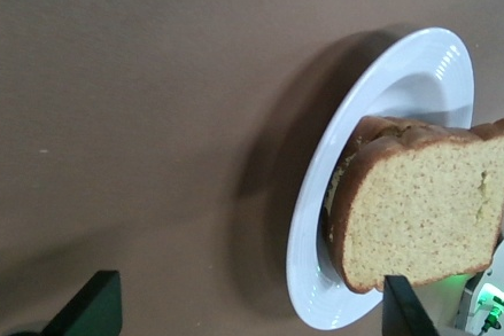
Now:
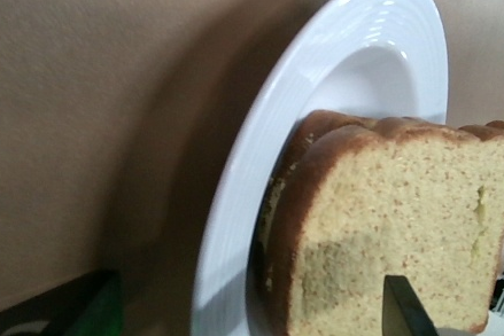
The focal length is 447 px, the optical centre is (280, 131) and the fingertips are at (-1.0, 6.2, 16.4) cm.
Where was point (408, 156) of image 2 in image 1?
[423, 157]
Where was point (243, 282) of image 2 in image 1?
[315, 232]
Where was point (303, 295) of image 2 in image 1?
[352, 244]
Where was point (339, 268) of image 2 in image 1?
[375, 229]
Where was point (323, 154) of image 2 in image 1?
[364, 160]
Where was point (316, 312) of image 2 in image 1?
[360, 254]
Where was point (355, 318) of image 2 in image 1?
[387, 258]
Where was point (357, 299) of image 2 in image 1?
[388, 247]
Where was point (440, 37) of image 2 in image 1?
[466, 61]
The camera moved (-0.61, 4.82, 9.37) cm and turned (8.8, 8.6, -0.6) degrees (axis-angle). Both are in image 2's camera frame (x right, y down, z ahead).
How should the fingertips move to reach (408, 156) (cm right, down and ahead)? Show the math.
Match in image 1: (423, 157)
Lens distortion: small
Corrected for the turn = (423, 157) rotated by (-8.8, -8.6, 0.6) degrees = (353, 226)
Shift in y = 226 - 156 = 70 px
Pixels from centre = 226 - 131 = 95 px
Depth = (focal length × move down - pixels from centre × move ahead) / shift = (447 × 4.82 - 95 × 9.37) / 70 = (2154.54 - 890.15) / 70 = 1264.39 / 70 = 18.1 cm
Right of the camera = (x - centre x) × depth / focal length = (408 - 280) × 18.1 / 447 = 5.2 cm
Down from the camera = (y - centre y) × depth / focal length = (156 - 131) × 18.1 / 447 = 1.0 cm
From the fingertips = (right, down, depth) - fingertips = (5.2, 1.0, 18.1) - (-1.0, 6.2, 16.4) = (6.2, -5.2, 1.7) cm
Would the fingertips close on that exact spot? no
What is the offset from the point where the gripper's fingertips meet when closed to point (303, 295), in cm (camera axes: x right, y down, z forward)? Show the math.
Match in image 1: (352, 244)
Lens distortion: small
Corrected for the turn = (352, 244) rotated by (-8.8, -8.6, 0.6) degrees = (285, 319)
Shift in y = 319 - 295 = 24 px
Pixels from centre = 319 - 131 = 188 px
Depth = (focal length × move down - pixels from centre × move ahead) / shift = (447 × 4.82 - 188 × 9.37) / 24 = (2154.54 - 1761.56) / 24 = 392.98 / 24 = 16.4 cm
Right of the camera = (x - centre x) × depth / focal length = (303 - 280) × 16.4 / 447 = 0.8 cm
Down from the camera = (y - centre y) × depth / focal length = (295 - 131) × 16.4 / 447 = 6.0 cm
From the fingertips = (right, down, depth) - fingertips = (0.8, 6.0, 16.4) - (-1.0, 6.2, 16.4) = (1.8, -0.2, 0.0) cm
Would the fingertips close on that exact spot? yes
